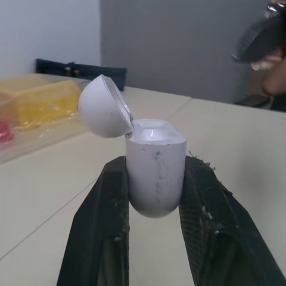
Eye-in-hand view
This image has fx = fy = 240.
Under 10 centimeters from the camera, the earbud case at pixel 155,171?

Yep.

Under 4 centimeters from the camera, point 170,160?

Nope.

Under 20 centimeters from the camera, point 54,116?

Nope.

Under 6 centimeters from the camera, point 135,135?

Nope.

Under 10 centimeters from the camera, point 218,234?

Yep.

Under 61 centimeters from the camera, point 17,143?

Yep.

